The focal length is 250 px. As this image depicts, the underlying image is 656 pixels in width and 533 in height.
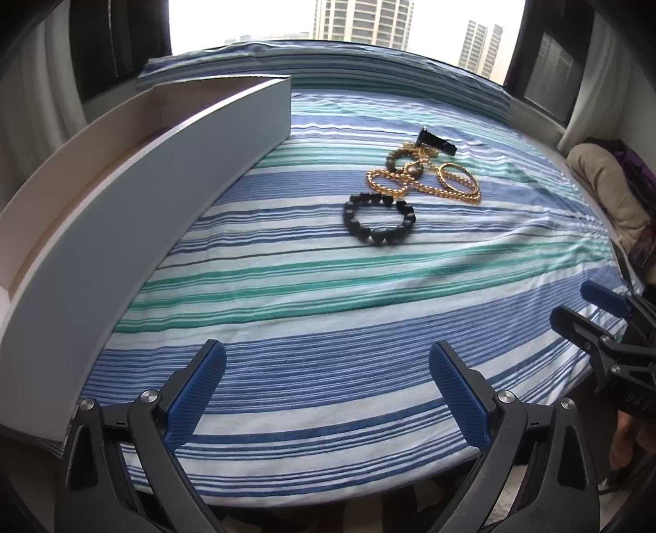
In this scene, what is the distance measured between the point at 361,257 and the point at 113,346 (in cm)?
23.6

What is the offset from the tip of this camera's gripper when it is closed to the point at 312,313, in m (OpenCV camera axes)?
(-0.010, -0.003, 0.059)

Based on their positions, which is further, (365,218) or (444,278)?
(365,218)

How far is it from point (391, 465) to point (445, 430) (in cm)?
4.6

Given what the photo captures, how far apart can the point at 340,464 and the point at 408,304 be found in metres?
0.134

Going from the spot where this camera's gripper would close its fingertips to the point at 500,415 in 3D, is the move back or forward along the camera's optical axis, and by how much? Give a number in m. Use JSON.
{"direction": "back", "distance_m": 0.074}

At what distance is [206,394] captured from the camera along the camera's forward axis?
8.8 cm

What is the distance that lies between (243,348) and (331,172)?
231mm

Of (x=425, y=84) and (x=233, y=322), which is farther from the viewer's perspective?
(x=425, y=84)

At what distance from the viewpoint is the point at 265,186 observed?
0.274 meters

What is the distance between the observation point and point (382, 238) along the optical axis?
233 millimetres

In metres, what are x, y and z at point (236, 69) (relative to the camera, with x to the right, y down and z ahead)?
(-0.228, -0.515, 0.464)

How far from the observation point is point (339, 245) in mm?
230

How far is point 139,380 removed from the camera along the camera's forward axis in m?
0.140

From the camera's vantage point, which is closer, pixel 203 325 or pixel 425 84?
pixel 203 325

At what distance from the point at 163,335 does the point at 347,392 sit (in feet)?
0.477

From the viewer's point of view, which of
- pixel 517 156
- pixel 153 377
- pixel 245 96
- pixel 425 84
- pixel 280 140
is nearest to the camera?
pixel 153 377

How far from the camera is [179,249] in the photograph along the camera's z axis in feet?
0.696

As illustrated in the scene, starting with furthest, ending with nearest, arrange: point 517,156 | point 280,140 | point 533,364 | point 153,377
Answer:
point 517,156 > point 280,140 > point 533,364 > point 153,377

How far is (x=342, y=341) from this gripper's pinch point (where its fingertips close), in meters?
0.052

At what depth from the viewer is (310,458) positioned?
12.9 cm

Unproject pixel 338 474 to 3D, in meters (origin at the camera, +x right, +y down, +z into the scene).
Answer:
(0.008, 0.129, 0.123)

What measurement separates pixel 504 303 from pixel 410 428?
155mm

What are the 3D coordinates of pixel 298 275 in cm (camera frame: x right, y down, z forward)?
(-2.3, 0.3, 20.8)

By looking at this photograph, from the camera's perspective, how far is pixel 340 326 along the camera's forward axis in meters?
0.185

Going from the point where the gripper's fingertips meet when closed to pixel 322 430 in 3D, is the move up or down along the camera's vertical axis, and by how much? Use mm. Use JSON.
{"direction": "down", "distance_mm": 68}

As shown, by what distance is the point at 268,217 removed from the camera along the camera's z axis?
0.801 ft
